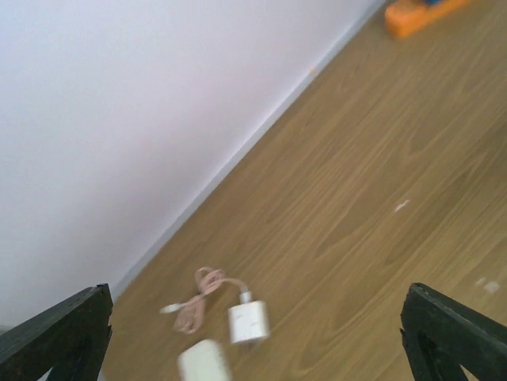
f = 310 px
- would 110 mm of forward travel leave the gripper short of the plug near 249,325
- yes
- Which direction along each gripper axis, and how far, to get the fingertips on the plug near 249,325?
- left: 5 mm; down: 235 mm; forward: 200 mm
